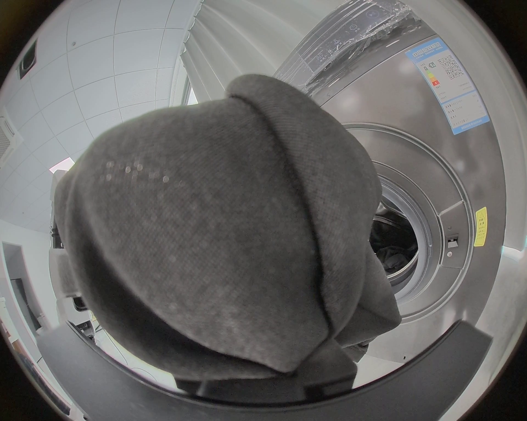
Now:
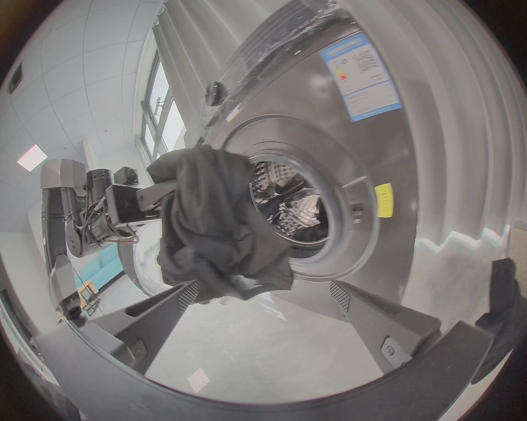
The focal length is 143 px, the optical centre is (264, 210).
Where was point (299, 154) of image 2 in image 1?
[388, 174]
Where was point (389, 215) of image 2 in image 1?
[483, 243]
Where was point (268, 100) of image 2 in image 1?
[347, 106]
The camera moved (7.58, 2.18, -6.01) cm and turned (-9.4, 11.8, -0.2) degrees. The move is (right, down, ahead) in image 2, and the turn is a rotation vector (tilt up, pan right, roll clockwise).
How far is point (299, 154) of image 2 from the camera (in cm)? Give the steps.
Match in image 1: (388, 174)
Lens distortion: too large to triangulate
Estimated depth ≈ 23.8 cm
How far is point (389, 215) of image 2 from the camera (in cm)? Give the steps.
Match in image 1: (483, 243)
Lens distortion: too large to triangulate
Estimated depth ≈ 17.3 cm
